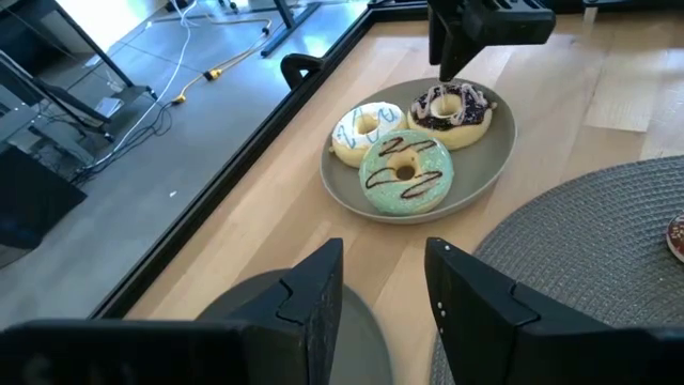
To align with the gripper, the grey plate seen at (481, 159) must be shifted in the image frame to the left.
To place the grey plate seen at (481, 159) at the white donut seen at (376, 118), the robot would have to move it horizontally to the left in the image.
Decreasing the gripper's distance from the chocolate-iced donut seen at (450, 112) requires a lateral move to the right.
